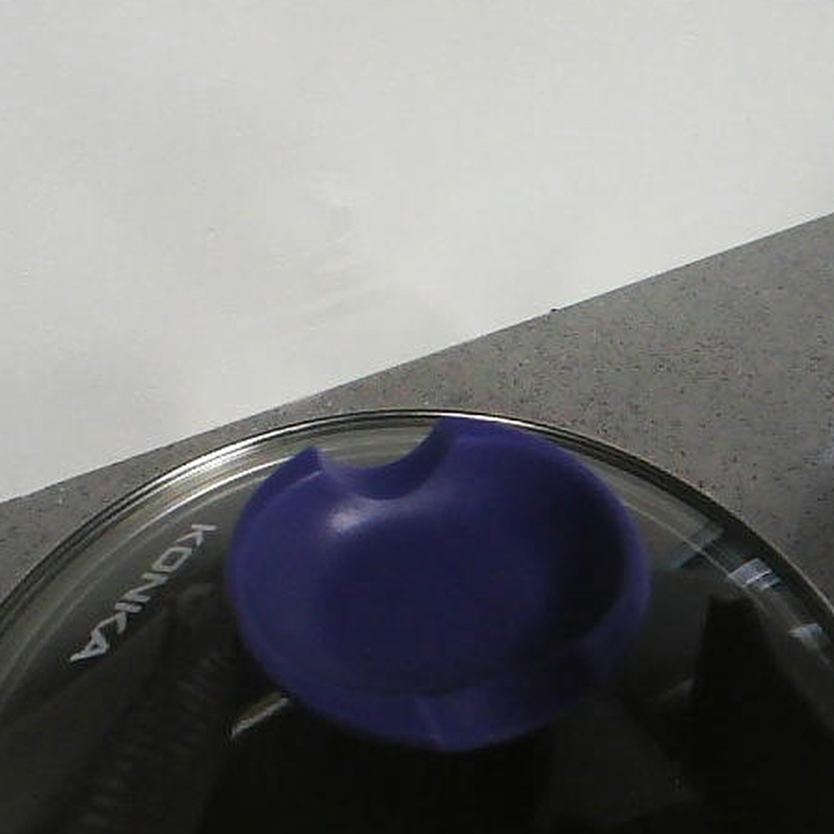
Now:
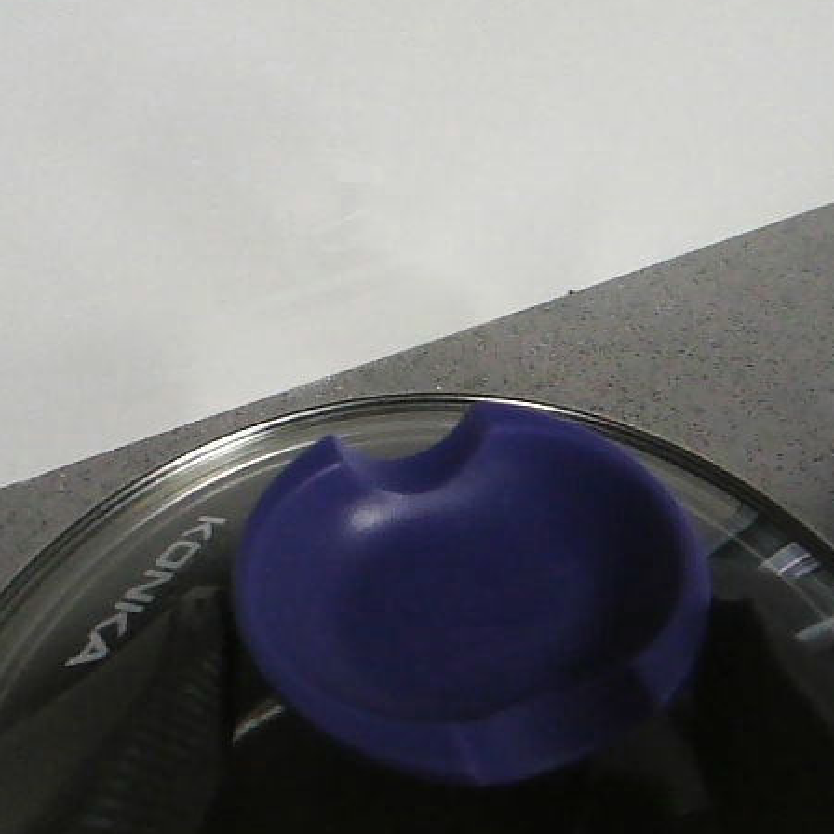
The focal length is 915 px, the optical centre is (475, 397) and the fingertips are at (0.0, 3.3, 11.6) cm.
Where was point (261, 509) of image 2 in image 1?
[248, 514]
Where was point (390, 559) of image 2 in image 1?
[366, 558]
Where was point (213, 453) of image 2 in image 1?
[204, 466]
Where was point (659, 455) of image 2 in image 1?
[621, 466]
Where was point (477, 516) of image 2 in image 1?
[446, 520]
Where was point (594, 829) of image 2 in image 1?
[561, 797]
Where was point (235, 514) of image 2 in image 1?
[225, 522]
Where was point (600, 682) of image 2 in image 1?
[549, 662]
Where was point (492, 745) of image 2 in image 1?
[453, 716]
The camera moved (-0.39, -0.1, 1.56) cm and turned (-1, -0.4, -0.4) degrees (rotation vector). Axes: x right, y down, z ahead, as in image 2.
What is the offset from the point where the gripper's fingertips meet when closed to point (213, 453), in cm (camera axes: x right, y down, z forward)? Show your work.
In image 1: (204, 466)
Lens distortion: small
Without the rotation = (204, 466) rotated by (1, 0.4, 0.4) degrees = (211, 448)
Parallax in y = 448 - 453 = -5 px, too small to triangulate
Depth by eye ~ 19.6 cm
Right of the camera = (x - centre x) * depth / focal length = (213 - 475) * 19.6 / 915 = -5.6 cm
Down from the camera = (y - centre y) * depth / focal length = (453 - 397) * 19.6 / 915 = 1.2 cm
Offset = (right, down, depth) - fingertips = (-5.6, 1.2, 19.6) - (0.0, 3.3, 11.6) = (-5.6, -2.1, 8.0) cm
Would the fingertips close on that exact spot? no
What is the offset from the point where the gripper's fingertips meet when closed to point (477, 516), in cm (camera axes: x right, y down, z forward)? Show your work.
In image 1: (446, 520)
Lens distortion: small
Without the rotation = (446, 520) rotated by (1, 0.4, 0.4) degrees = (452, 504)
Parallax in x = 452 - 477 = -25 px
Pixels from centre = 452 - 475 = -23 px
Depth = (focal length * move right - pixels from centre * move ahead) / parallax = (915 * (-0.39) - (-23) * 1.56) / (-25) = (-356.85 - (-35.88)) / (-25) = -320.97 / (-25) = 12.8 cm
Right of the camera = (x - centre x) * depth / focal length = (477 - 475) * 12.8 / 915 = 0.0 cm
Down from the camera = (y - centre y) * depth / focal length = (516 - 397) * 12.8 / 915 = 1.7 cm
Offset = (right, down, depth) - fingertips = (0.0, 1.7, 12.8) - (0.0, 3.3, 11.6) = (0.0, -1.6, 1.2) cm
Would the fingertips close on that exact spot? no
